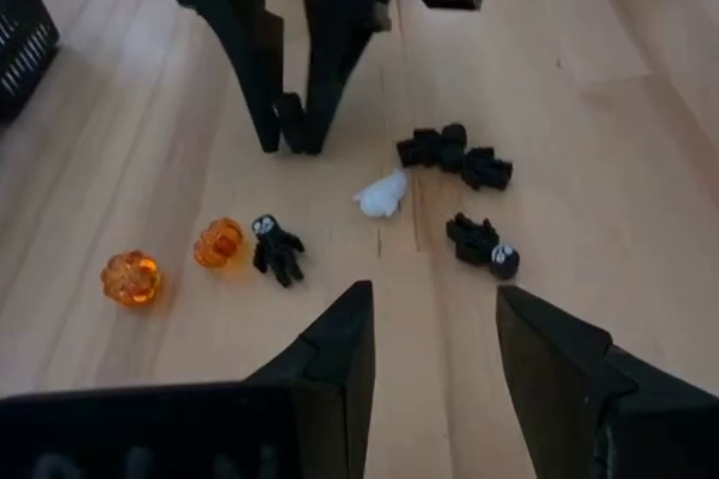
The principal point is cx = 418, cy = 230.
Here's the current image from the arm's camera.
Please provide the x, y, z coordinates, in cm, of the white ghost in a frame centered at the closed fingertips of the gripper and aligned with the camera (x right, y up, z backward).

(-2.7, 3.3, -8.8)

